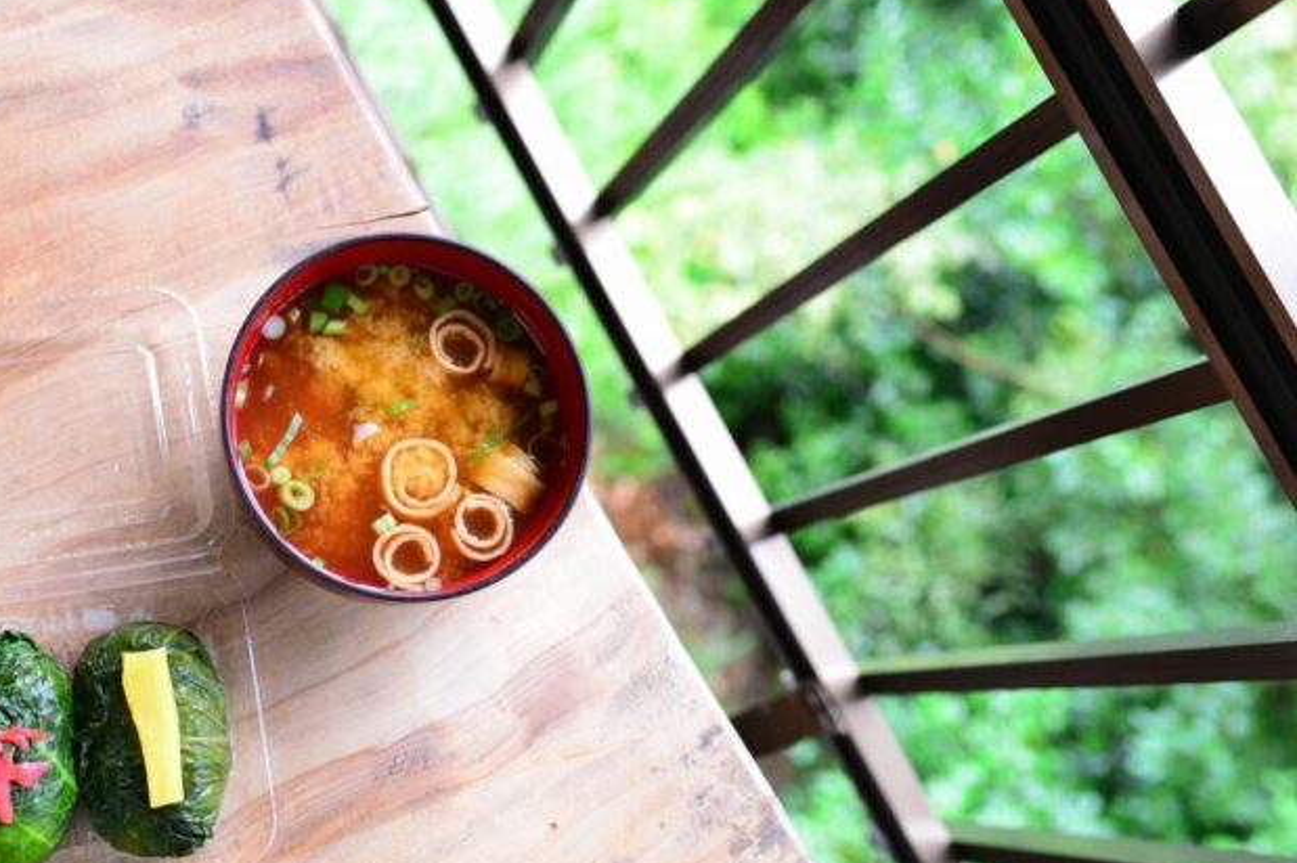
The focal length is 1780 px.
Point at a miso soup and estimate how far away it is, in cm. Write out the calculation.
Pixel: (397, 428)
Opposite edges: (271, 319), (518, 528)
Span in pixels = √((518 - 271)² + (528 - 319)²) = 324 px
Physical span ≈ 10.6 cm
Distance from the camera = focal length · physical span / span in pixels = 1780 · 10.6 / 324 = 58.2 cm
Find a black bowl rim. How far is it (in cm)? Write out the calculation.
Pixel: (275, 530)
Opposite edges: (246, 313), (547, 539)
Span in pixels = √((547 - 246)² + (539 - 313)²) = 376 px
Physical span ≈ 11.4 cm
Distance from the camera = focal length · physical span / span in pixels = 1780 · 11.4 / 376 = 54.0 cm
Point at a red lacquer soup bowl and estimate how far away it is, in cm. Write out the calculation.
Pixel: (459, 273)
Opposite edges: (254, 306), (581, 482)
Span in pixels = √((581 - 254)² + (482 - 306)²) = 371 px
Physical span ≈ 12.0 cm
Distance from the camera = focal length · physical span / span in pixels = 1780 · 12.0 / 371 = 57.6 cm
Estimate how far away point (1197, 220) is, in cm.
52.4
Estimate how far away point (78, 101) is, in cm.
60.2
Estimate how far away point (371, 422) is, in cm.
58.2
